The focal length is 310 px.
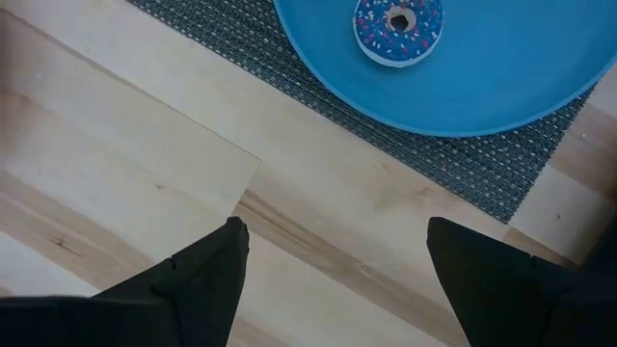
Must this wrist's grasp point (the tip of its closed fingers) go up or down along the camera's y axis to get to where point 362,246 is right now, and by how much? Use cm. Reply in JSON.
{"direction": "down", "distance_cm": 2.4}

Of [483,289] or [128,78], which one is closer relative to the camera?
[483,289]

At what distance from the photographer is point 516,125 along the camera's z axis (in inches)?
6.25

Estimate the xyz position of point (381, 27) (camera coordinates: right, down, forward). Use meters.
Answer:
(0.039, -0.081, 0.169)

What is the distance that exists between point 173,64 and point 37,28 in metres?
0.09

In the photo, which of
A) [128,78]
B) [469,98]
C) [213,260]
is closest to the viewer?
[213,260]

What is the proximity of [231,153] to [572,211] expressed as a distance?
215mm

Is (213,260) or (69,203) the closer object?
(213,260)

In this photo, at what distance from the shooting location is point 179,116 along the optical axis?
0.20 m

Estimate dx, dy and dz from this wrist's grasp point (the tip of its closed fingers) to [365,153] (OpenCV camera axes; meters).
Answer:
(0.024, -0.033, 0.082)

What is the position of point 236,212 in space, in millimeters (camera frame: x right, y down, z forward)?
(-46, 23, 200)

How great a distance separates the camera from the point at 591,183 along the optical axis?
19.2 cm

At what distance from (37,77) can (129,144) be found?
0.251ft

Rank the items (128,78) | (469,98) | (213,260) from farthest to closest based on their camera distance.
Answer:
(128,78), (469,98), (213,260)

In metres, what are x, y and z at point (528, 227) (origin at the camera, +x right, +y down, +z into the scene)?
(0.136, 0.032, 0.194)

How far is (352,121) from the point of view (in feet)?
0.63

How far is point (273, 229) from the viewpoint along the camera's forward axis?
0.20m

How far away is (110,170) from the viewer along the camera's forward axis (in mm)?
205

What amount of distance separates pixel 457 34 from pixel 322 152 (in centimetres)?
10.6

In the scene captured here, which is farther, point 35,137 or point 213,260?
point 35,137

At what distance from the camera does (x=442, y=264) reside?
0.10 meters

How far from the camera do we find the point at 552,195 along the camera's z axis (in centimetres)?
19.3

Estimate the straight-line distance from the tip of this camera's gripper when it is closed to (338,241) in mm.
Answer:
89

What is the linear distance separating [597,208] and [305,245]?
182mm

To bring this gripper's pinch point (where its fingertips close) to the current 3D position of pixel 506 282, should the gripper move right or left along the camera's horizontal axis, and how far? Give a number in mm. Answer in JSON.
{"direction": "right", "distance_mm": 34}

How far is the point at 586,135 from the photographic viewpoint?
19.1 centimetres

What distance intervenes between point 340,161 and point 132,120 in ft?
0.45
